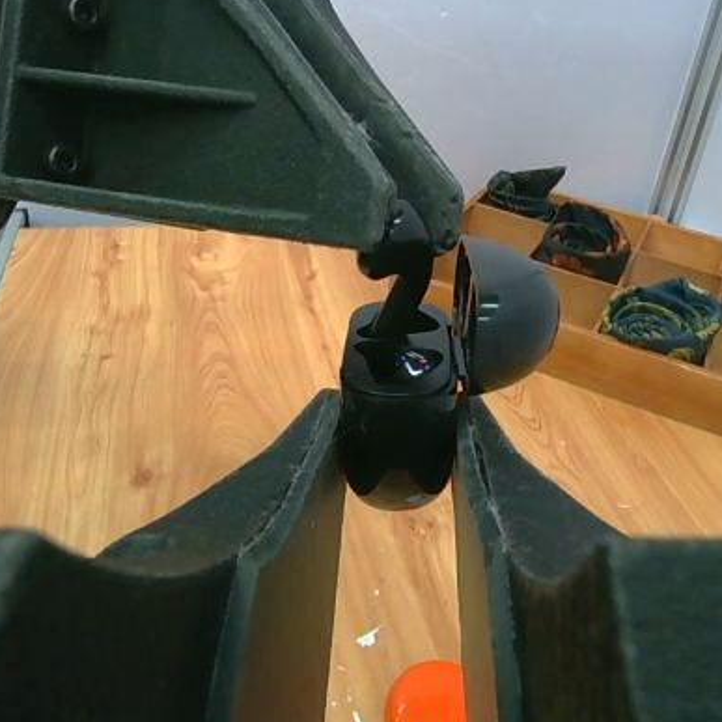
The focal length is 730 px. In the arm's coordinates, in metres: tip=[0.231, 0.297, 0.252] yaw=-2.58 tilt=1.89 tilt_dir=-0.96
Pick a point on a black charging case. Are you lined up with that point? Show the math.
Black charging case: pixel (398, 431)
Where the gripper would land, going straight down: (401, 409)
Offset right in the image ≈ -0.002 m
Offset up in the image ≈ -0.024 m
Image right, in the arm's axes = (cos(yaw), sin(yaw)) = (cos(-2.58), sin(-2.58)) = (-0.846, -0.533)
Image up, in the arm's axes = (-sin(yaw), cos(yaw)) = (0.533, -0.846)
Move = offset right · image right + offset up · image up = -0.002 · (-0.846, -0.533) + (-0.024) · (0.533, -0.846) = (-0.011, 0.021) m
New position = tip + move = (0.231, 0.297) + (-0.011, 0.021) = (0.220, 0.318) m
Length of the move = √((-0.011)² + 0.021²) = 0.024 m
Lined up (within 0.02 m)? 0.024 ≥ 0.02, so no
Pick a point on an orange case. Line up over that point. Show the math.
Orange case: pixel (428, 713)
Where the gripper would land, going straight down: (401, 409)
Offset right in the image ≈ 0.038 m
Offset up in the image ≈ 0.066 m (measured in the arm's xy plane; from this camera angle, the point appears below the landing spot)
Image right, in the arm's axes = (cos(yaw), sin(yaw)) = (cos(-2.58), sin(-2.58)) = (-0.846, -0.533)
Image up, in the arm's axes = (-sin(yaw), cos(yaw)) = (0.533, -0.846)
Move = offset right · image right + offset up · image up = 0.038 · (-0.846, -0.533) + 0.066 · (0.533, -0.846) = (0.003, -0.076) m
New position = tip + move = (0.231, 0.297) + (0.003, -0.076) = (0.234, 0.221) m
Length of the move = √(0.003² + (-0.076)²) = 0.076 m
Already lined up (within 0.02 m)? 0.076 ≥ 0.02, so no
